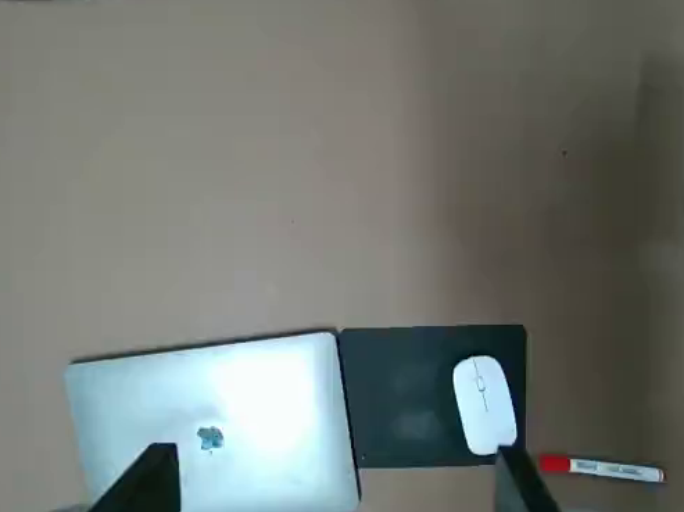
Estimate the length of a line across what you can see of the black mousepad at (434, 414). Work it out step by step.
Real size ≈ 15.9 cm
Edges: (432, 328), (436, 465)
Apparent size = sqrt((436 - 432)^2 + (465 - 328)^2) = 137 px
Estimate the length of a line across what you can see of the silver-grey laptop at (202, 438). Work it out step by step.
Real size ≈ 30.2 cm
Edges: (81, 454), (347, 420)
Apparent size = sqrt((347 - 81)^2 + (454 - 420)^2) = 268 px
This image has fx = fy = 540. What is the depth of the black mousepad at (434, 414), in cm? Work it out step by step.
Distance = focal length * real size / apparent size = 540 * 15.9 / 137 = 62.7 cm
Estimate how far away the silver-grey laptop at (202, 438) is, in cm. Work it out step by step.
Distance = focal length * real size / apparent size = 540 * 30.2 / 268 = 60.9 cm
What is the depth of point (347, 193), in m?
0.580
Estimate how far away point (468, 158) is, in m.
0.576
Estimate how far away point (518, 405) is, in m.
0.603
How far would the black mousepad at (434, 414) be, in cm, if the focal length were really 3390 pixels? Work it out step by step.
Distance = focal length * real size / apparent size = 3390 * 15.9 / 137 = 393.4 cm
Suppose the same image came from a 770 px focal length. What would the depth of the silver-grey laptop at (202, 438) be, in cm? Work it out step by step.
Distance = focal length * real size / apparent size = 770 * 30.2 / 268 = 86.8 cm
